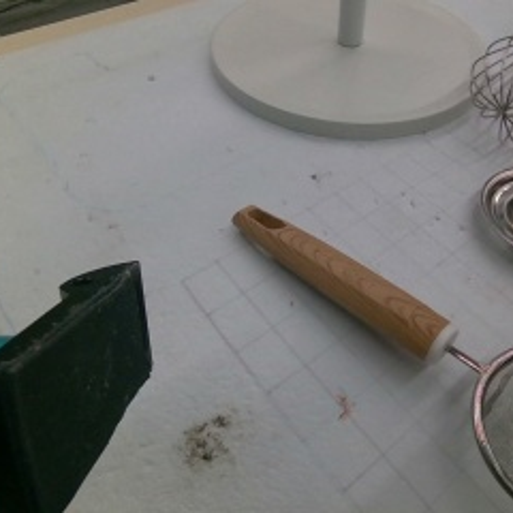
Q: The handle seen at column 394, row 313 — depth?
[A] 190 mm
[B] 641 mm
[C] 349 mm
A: A
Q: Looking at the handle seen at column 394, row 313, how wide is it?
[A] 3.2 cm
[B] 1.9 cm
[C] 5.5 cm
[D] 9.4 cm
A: B
